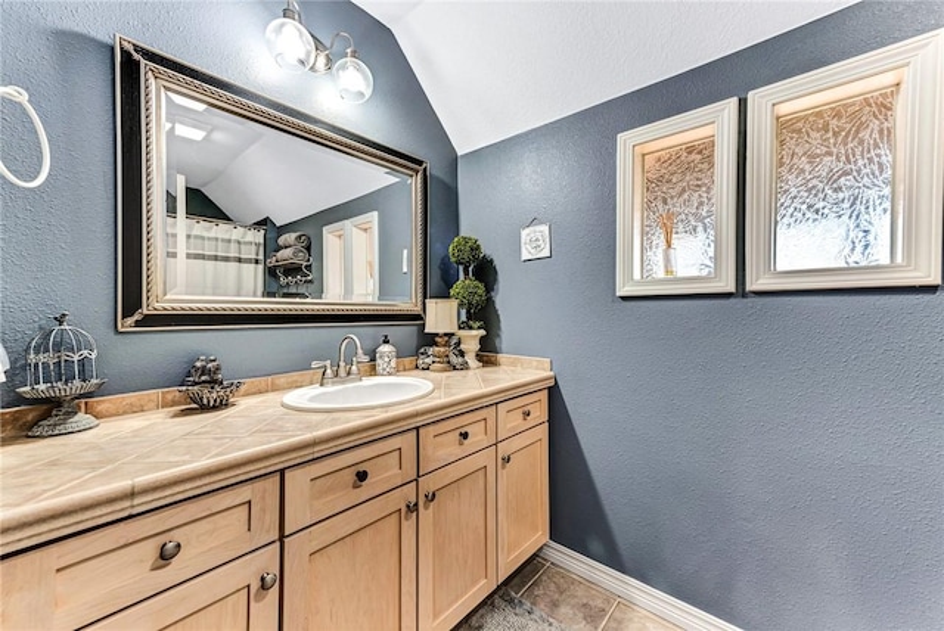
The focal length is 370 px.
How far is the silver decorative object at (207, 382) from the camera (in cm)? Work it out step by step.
Opposite edges: (188, 369), (231, 400)
Actual size ≈ 16.7 cm
Size in pixels = sqrt((231 - 188)^2 + (400 - 369)^2) = 53 px
Depth = focal length * actual size / size in pixels = 370 * 16.7 / 53 = 116.6 cm
